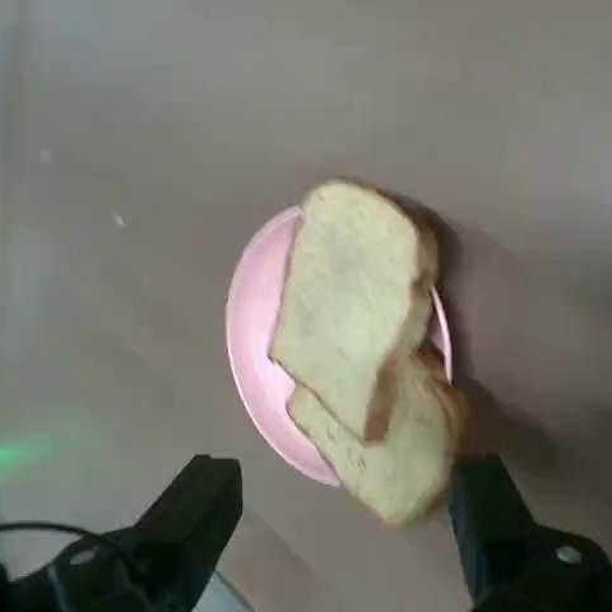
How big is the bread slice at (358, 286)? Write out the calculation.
Physical size ≈ 14.0 cm
Edges: (331, 411), (379, 194)
Size in pixels = √((379 - 331)² + (411 - 194)²) = 222 px
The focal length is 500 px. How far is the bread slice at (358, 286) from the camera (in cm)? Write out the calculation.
Depth = focal length · physical size / size in pixels = 500 · 14.0 / 222 = 31.5 cm
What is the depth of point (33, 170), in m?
0.622
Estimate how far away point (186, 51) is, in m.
0.434
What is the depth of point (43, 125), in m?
0.593
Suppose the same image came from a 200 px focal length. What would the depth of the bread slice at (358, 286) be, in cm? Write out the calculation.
Depth = focal length · physical size / size in pixels = 200 · 14.0 / 222 = 12.6 cm
